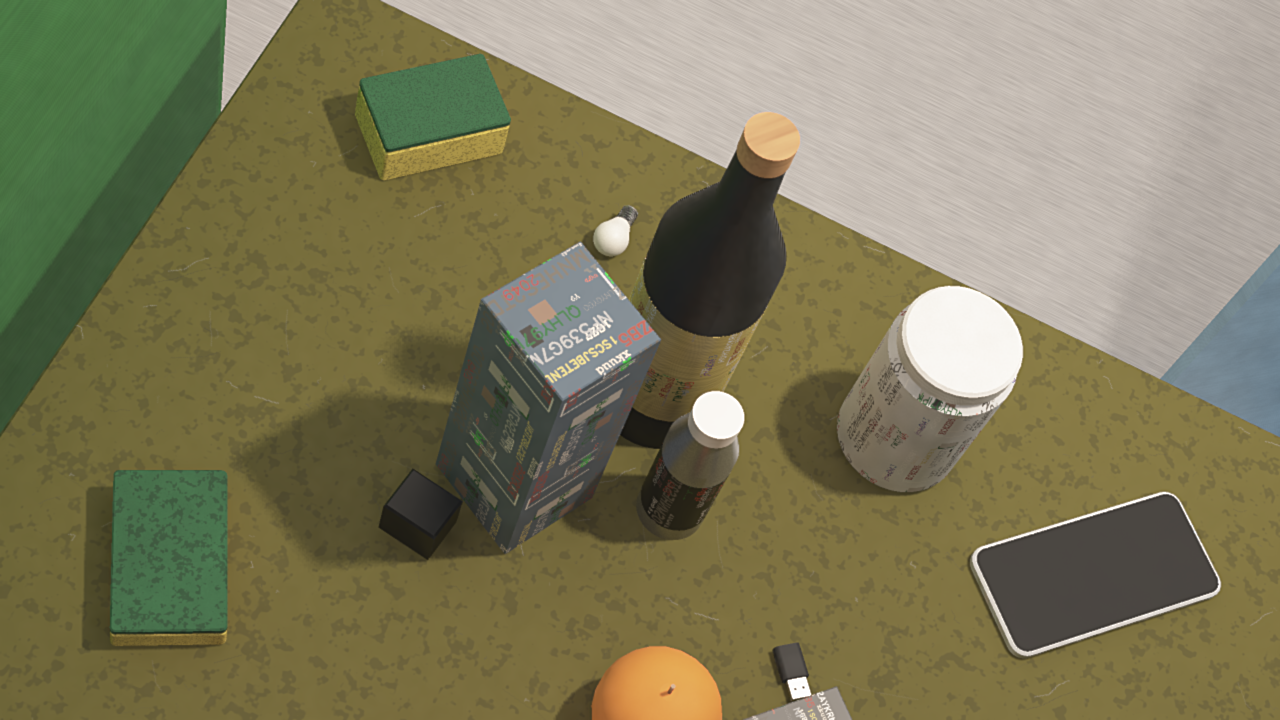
Tell me whether the phone @ x=1094, y=574 is closer to the camera than the point at x=1227, y=343.
Yes
Tell me whether the point at x=631, y=436 is closer to the camera than the point at x=607, y=350.
No
Camera-to-sponge @ x=169, y=558 range in cm? Leave out the unit.
125
What's the depth to the point at x=1140, y=414 in cm? Leave out the unit.
146
What depth does the camera see the bottle @ x=691, y=467 at in cm? Leave out the unit.
127
